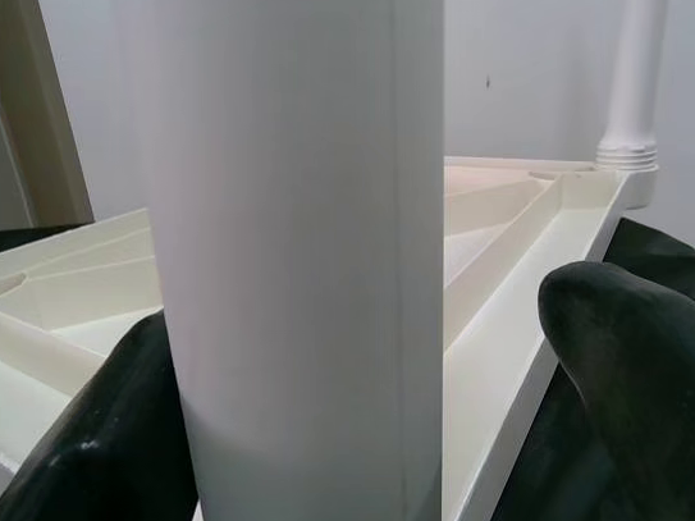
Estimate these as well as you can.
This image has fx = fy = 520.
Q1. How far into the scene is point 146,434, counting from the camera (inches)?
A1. 2.4 in.

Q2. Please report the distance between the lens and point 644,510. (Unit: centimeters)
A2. 7.2 cm.

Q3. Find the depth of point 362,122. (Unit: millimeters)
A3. 59 mm.

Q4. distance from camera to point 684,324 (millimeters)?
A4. 67 mm.

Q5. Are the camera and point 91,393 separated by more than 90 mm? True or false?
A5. False.

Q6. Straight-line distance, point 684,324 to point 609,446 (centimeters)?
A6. 2.5 cm.

